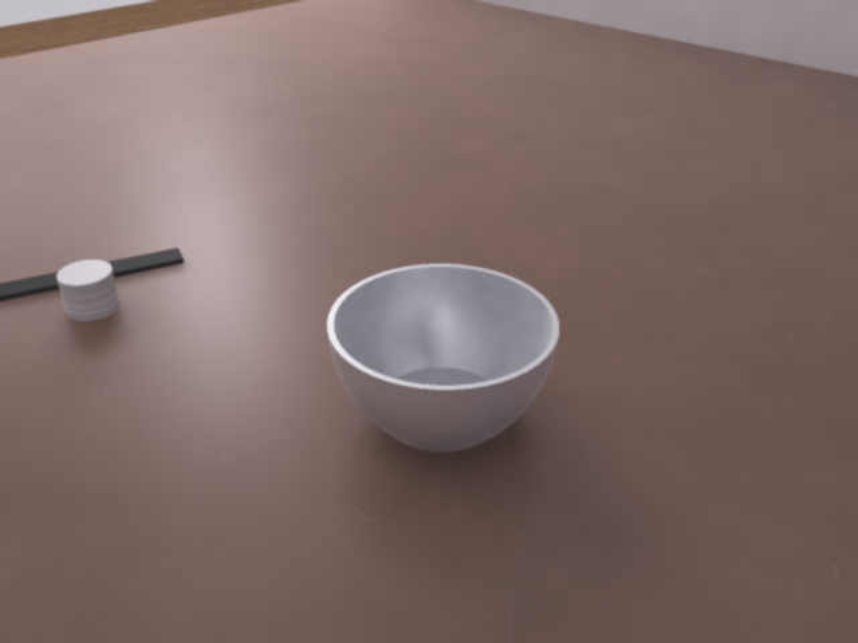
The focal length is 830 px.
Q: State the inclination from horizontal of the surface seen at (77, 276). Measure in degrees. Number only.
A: 0
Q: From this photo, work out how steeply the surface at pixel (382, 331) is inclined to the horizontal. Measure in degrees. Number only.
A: 67
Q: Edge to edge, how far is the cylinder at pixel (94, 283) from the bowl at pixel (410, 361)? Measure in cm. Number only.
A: 15
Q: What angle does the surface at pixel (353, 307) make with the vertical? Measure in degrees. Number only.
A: 6
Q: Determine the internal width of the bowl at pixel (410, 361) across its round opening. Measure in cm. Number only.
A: 9
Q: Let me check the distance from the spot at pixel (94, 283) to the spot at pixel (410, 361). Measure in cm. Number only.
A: 17
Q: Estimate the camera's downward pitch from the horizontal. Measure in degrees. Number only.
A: 33
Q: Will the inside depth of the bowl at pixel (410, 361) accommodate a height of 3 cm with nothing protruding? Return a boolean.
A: True
